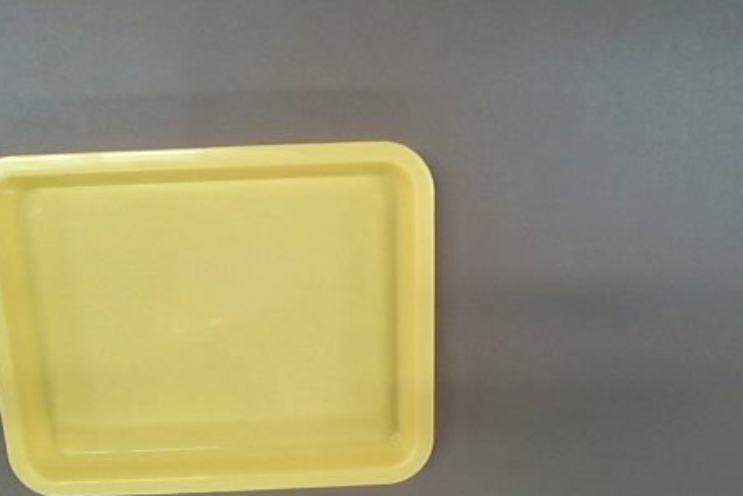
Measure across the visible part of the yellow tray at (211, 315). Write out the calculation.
Actual span ≈ 26.5 cm
Edges: (198, 150), (213, 489)
Span in the image = √((213 − 198)² + (489 − 150)²) = 339 px
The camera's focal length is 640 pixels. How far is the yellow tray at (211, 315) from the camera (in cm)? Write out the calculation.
Distance from the camera = focal length × actual span / span in the image = 640 × 26.5 / 339 = 50.0 cm
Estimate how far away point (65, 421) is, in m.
0.522
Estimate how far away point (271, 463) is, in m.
0.521
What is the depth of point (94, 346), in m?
0.508
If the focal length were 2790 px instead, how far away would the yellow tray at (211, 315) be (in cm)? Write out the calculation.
Distance from the camera = focal length × actual span / span in the image = 2790 × 26.5 / 339 = 218.1 cm
